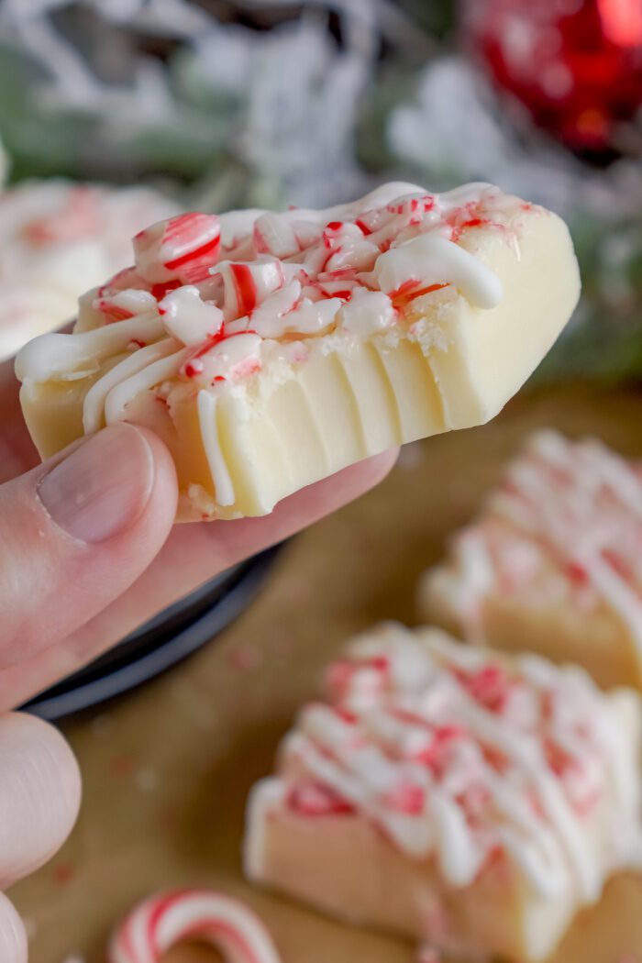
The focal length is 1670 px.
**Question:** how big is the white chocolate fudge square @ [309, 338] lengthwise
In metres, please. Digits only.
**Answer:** 0.053

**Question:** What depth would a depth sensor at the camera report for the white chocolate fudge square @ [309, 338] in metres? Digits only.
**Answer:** 0.154

